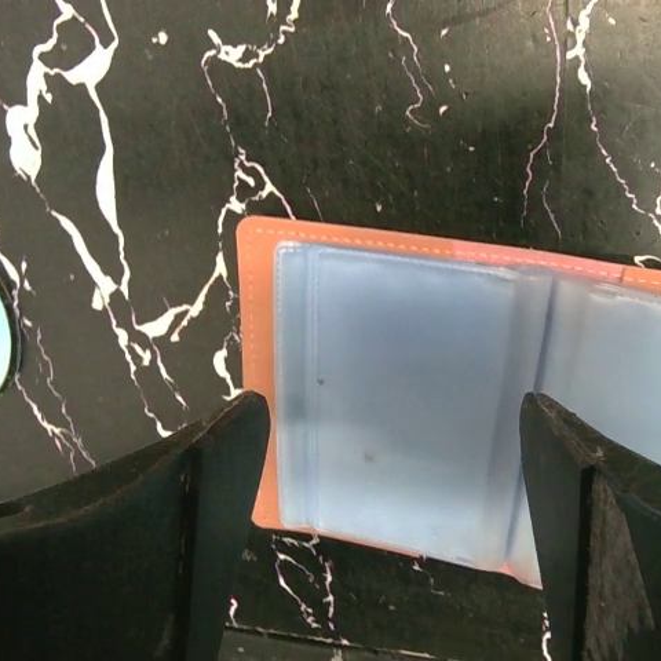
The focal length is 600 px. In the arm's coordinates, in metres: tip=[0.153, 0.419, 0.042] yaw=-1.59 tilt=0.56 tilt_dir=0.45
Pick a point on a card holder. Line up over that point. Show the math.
Card holder: at (417, 338)
Going straight down, the gripper lands at: (408, 378)
Error right in the image ≈ 0.003 m
Error up in the image ≈ 0.012 m
Image right, in the arm's axes = (cos(yaw), sin(yaw)) = (cos(-1.59), sin(-1.59)) = (-0.019, -1.000)
Image up, in the arm's axes = (-sin(yaw), cos(yaw)) = (1.000, -0.019)
Move = error right × image right + error up × image up = 0.003 × (-0.019, -1.000) + 0.012 × (1.000, -0.019) = (0.012, -0.003) m
Target = tip + move = (0.153, 0.419) + (0.012, -0.003) = (0.165, 0.416) m
Length of the move = √(0.012² + (-0.003)²) = 0.012 m
Lined up already (within 0.02 m)? 0.012 < 0.02, so yes
